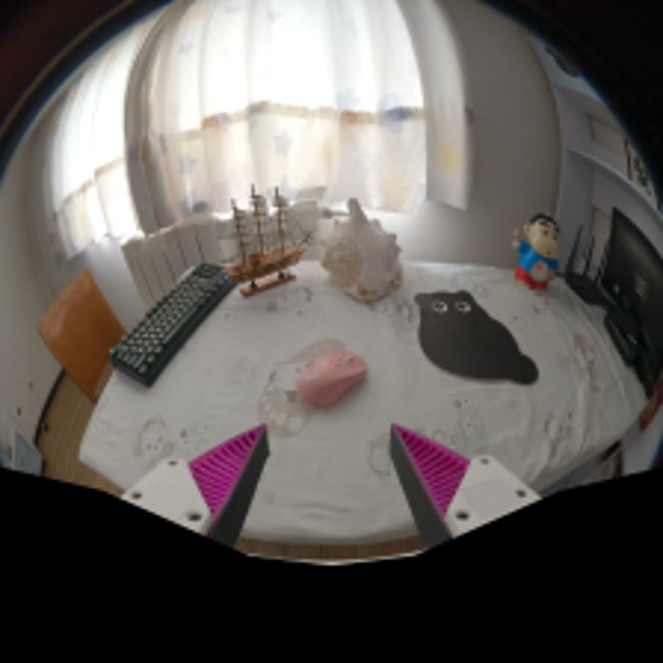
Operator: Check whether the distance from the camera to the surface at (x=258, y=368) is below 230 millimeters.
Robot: No
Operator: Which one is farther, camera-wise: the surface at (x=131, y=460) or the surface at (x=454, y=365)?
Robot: My answer is the surface at (x=454, y=365).
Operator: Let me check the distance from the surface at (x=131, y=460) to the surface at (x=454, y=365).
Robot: About 540 millimeters apart.
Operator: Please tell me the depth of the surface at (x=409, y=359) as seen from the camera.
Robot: The surface at (x=409, y=359) sits about 410 millimeters away.
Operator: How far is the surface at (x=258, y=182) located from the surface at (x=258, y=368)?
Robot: roughly 560 millimeters
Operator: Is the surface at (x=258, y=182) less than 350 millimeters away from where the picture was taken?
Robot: No
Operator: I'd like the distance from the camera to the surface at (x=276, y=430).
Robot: 322 millimeters, roughly.
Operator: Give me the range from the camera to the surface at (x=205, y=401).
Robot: Depth: 350 millimeters.
